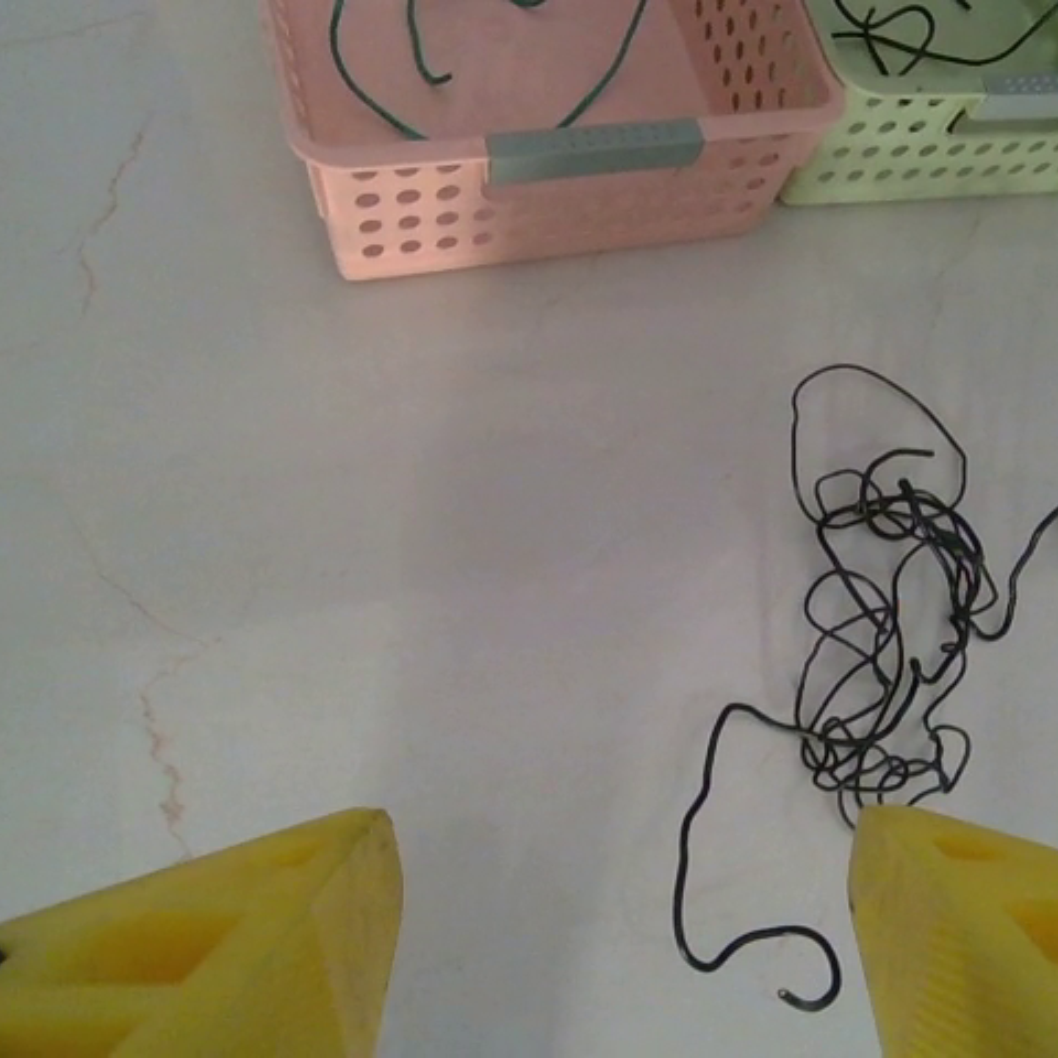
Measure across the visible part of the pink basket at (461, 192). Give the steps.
Actual span: about 19.6 cm
Edges: (289, 139), (818, 139)
Span in the image = 818 - 289 = 529 px
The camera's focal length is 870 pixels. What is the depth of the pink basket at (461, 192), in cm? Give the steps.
Depth = focal length * actual span / span in the image = 870 * 19.6 / 529 = 32.2 cm
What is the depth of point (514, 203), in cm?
33.1
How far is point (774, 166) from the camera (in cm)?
35.2
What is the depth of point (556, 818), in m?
0.304
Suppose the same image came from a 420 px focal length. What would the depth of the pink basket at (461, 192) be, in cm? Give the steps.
Depth = focal length * actual span / span in the image = 420 * 19.6 / 529 = 15.6 cm
